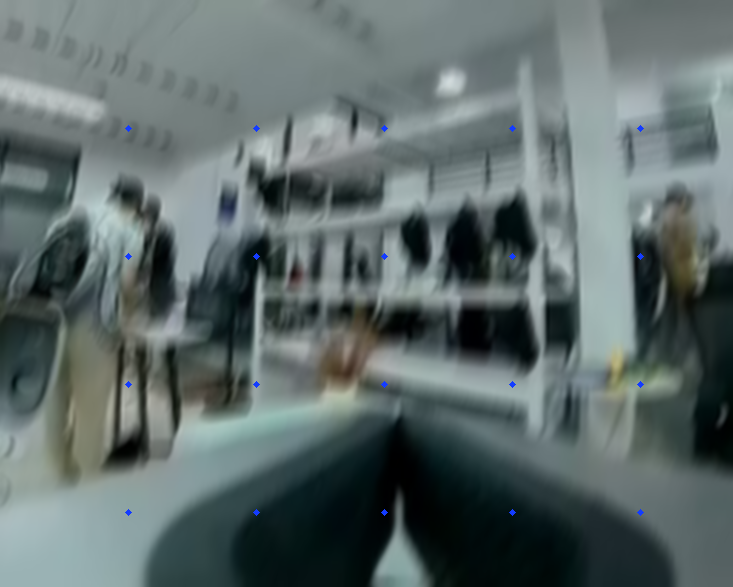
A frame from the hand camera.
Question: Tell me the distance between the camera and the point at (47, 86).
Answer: Depth: 3.34 m.

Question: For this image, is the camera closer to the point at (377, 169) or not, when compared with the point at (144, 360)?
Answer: No.

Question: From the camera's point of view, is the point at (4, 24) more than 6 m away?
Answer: No.

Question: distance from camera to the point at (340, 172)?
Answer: That's 3.02 m.

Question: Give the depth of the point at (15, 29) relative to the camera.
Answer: Maybe 2.49 m.

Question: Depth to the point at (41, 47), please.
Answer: 2.76 m or so.

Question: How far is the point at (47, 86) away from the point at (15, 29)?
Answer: Estimated: 0.89 m.

